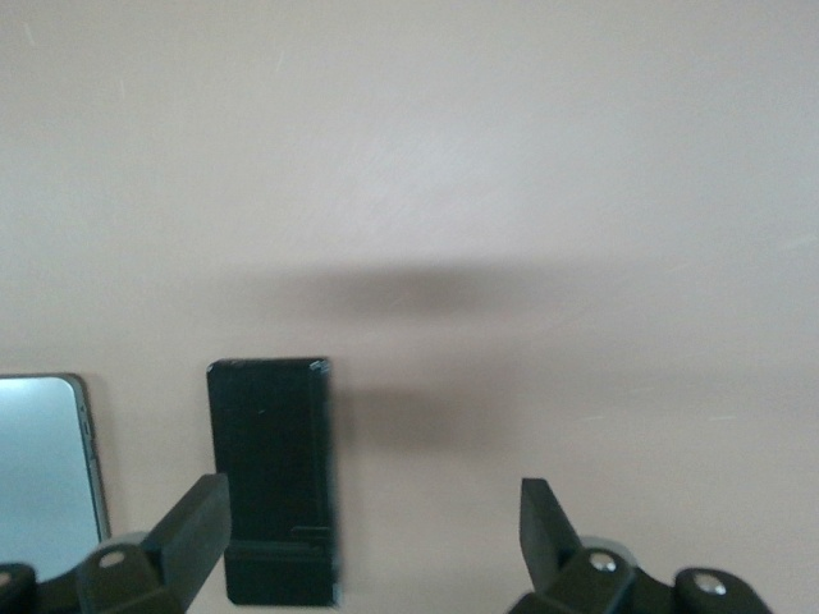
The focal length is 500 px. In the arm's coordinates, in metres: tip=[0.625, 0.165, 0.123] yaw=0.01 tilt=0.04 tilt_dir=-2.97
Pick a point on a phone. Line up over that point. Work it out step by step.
Phone: pixel (53, 504)
Going straight down, the gripper lands at: (401, 382)
Error right in the image ≈ -0.217 m
Error up in the image ≈ -0.076 m
Image right, in the arm's axes = (cos(yaw), sin(yaw)) = (cos(0.01), sin(0.01)) = (1.000, 0.010)
Image up, in the arm's axes = (-sin(yaw), cos(yaw)) = (-0.010, 1.000)
Move = error right * image right + error up * image up = -0.217 * (1.000, 0.010) + (-0.076) * (-0.010, 1.000) = (-0.216, -0.078) m
Target = tip + move = (0.625, 0.165) + (-0.216, -0.078) = (0.409, 0.087) m
Distance to move = sqrt((-0.216)^2 + (-0.078)^2) = 0.230 m
Lined up before the move (within 0.02 m)? 0.230 >= 0.02, so no
